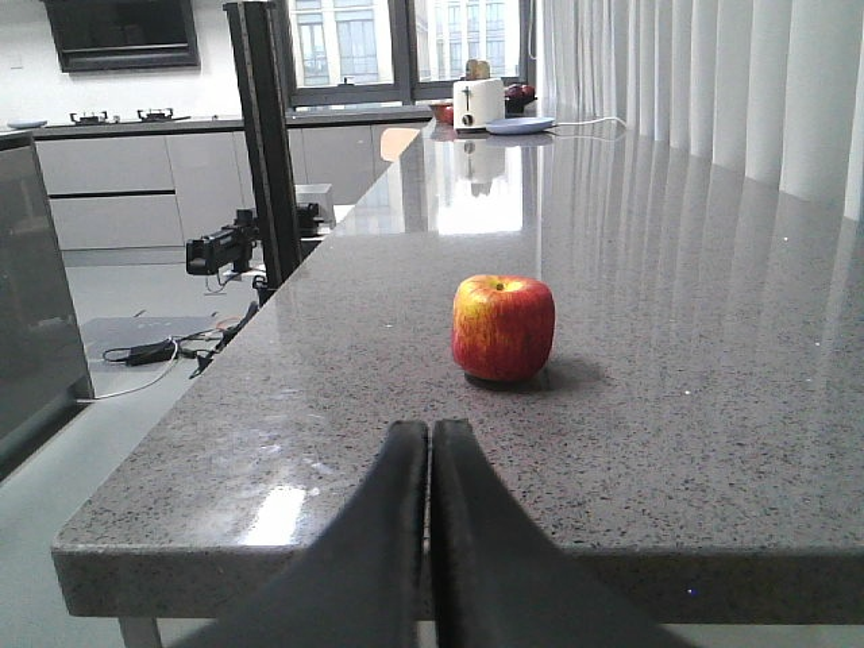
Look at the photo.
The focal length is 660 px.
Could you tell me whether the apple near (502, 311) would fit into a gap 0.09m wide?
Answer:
yes
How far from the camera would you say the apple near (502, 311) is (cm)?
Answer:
It's about 41.5cm away.
